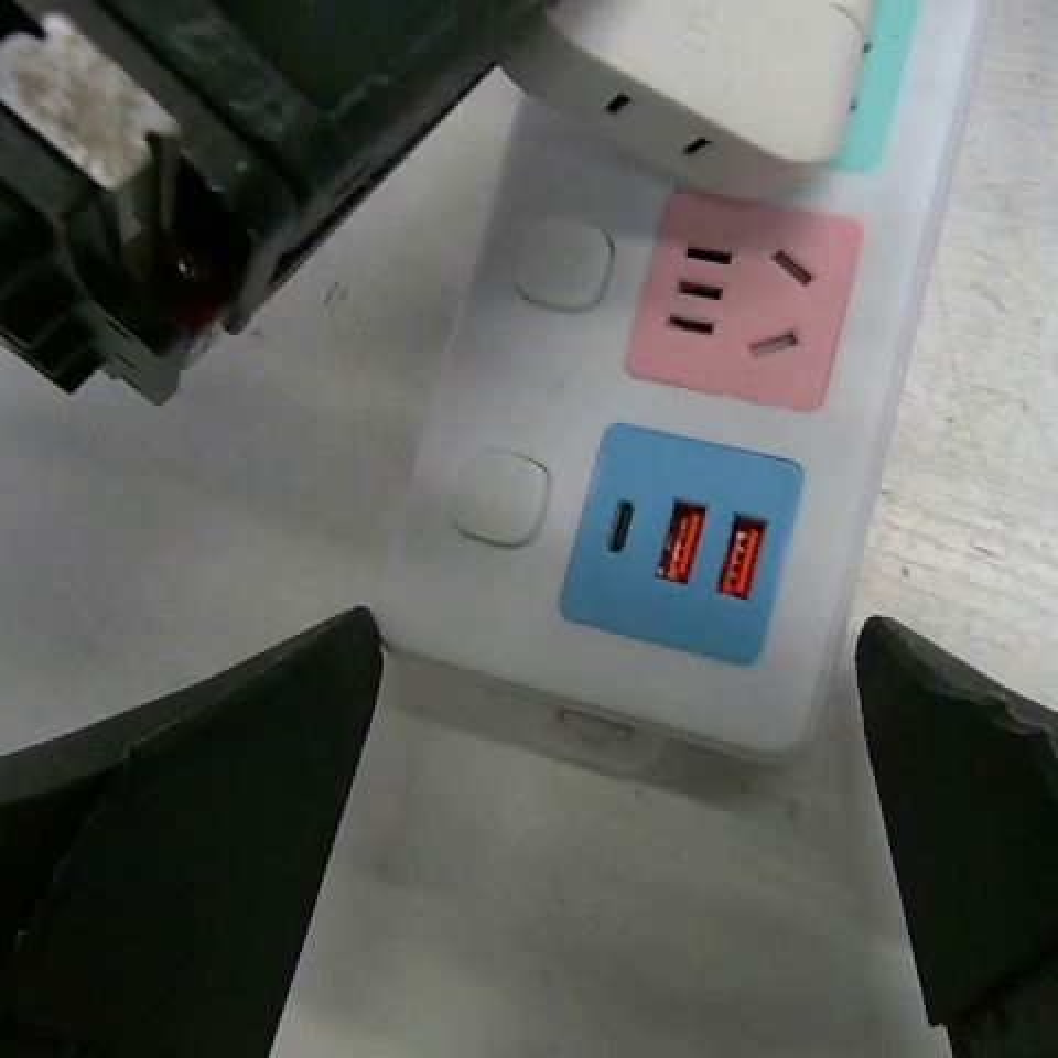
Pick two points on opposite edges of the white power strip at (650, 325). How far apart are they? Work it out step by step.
Real span ≈ 7.7 cm
Endpoints: (472, 282), (900, 387)
Span in the image = sqrt((900 - 472)^2 + (387 - 282)^2) = 441 px
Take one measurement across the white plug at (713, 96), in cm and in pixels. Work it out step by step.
Real span ≈ 4.5 cm
Endpoints: (536, 96), (851, 96)
Span in the image = 851 - 536 = 315 px
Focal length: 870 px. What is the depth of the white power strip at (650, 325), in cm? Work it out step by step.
Depth = focal length * real span / span in the image = 870 * 7.7 / 441 = 15.2 cm
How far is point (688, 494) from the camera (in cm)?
14.3
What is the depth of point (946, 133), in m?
0.14
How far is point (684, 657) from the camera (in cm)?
14.2
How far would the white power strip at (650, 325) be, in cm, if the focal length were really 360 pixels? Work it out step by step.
Depth = focal length * real span / span in the image = 360 * 7.7 / 441 = 6.3 cm
